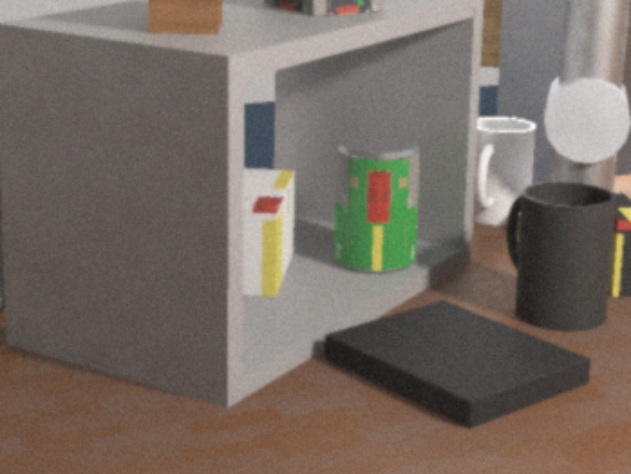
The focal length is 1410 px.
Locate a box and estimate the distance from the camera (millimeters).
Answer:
(458, 362), 1046 millimeters

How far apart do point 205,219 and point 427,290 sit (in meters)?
0.330

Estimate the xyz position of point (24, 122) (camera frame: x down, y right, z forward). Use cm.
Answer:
(-8.6, -21.7, 105.6)

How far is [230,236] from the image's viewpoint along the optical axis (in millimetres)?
980

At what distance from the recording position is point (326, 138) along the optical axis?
1.365 meters

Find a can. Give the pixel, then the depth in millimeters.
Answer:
[376, 203], 1219 millimeters

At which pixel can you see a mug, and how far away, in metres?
(501, 167), 1.429 metres

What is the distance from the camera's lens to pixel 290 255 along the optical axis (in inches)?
50.14

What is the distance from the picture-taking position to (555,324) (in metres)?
1.166

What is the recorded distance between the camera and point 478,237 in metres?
1.406

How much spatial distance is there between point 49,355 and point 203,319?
0.160m

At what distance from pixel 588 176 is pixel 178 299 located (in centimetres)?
51.4

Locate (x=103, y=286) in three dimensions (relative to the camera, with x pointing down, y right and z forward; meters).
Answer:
(0.037, -0.156, 1.053)

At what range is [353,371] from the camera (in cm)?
107.8

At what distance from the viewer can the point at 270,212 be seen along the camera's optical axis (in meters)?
1.161

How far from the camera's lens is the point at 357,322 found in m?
1.162
